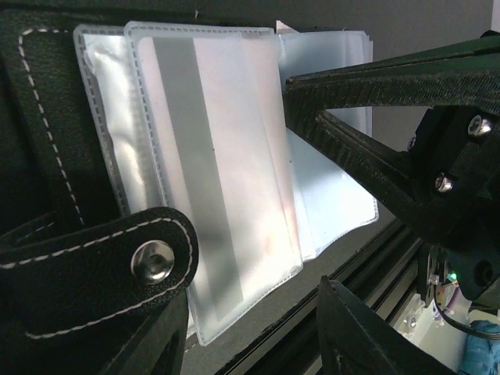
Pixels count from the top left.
Question: What about the strap at (68, 283), within 2.9 inches of the jaw tips? (yes/no)
Answer: yes

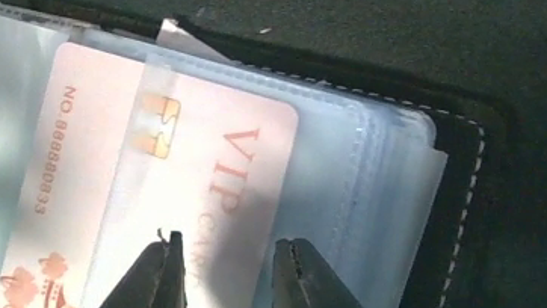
Question: What about the pink VIP card at (192, 151), within 2 inches of the jaw tips? (yes/no)
Answer: yes

